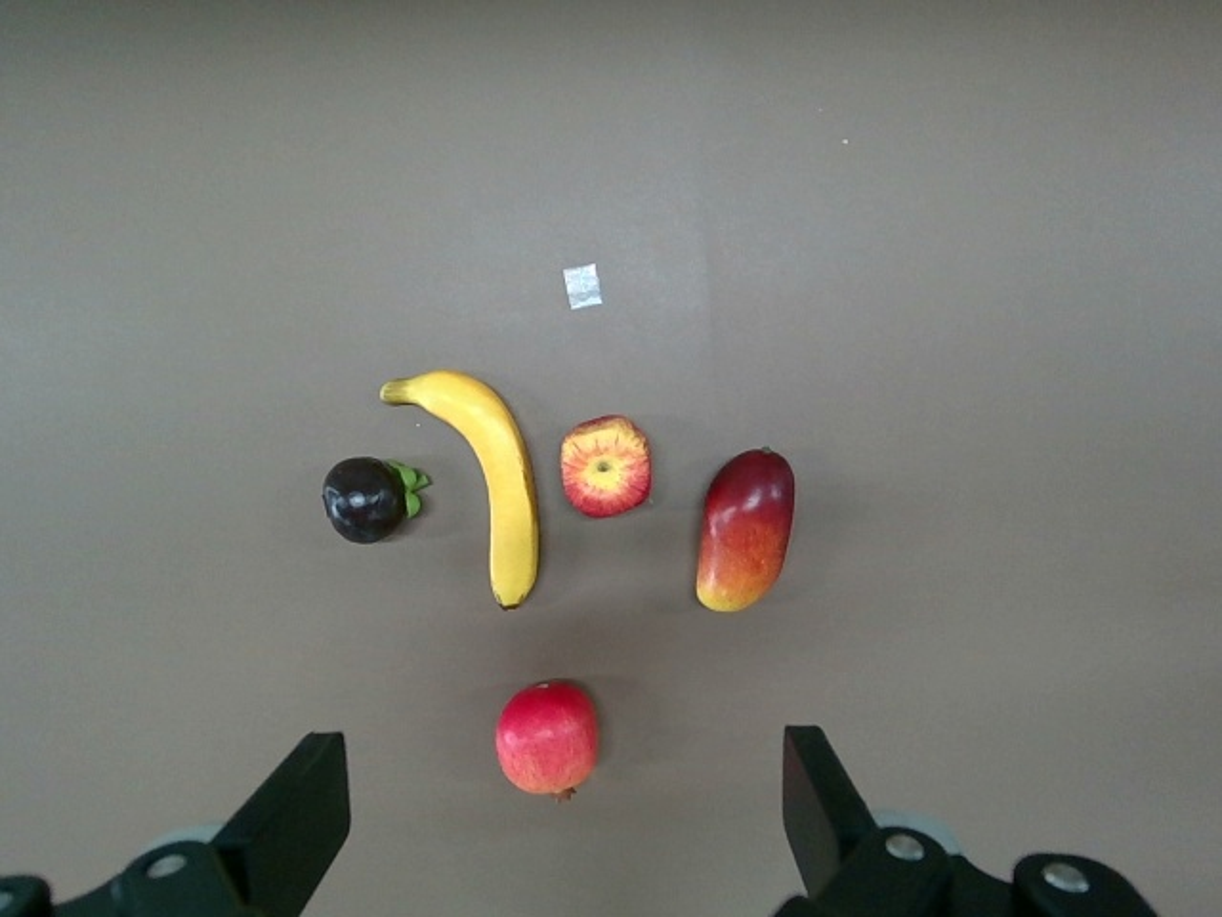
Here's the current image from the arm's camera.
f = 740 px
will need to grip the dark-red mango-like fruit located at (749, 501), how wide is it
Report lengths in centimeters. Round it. The true width of the dark-red mango-like fruit located at (749, 501) is 6 centimeters.
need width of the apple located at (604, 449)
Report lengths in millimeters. In reality, the apple located at (604, 449) is 60 millimeters wide.
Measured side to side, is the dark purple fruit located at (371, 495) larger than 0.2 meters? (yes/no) No.
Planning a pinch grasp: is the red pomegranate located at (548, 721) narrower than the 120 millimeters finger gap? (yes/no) Yes.
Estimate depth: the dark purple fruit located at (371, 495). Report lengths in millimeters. The camera is separated from the dark purple fruit located at (371, 495) by 517 millimeters.
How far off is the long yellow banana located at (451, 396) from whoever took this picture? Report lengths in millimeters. The range from the camera to the long yellow banana located at (451, 396) is 528 millimeters.
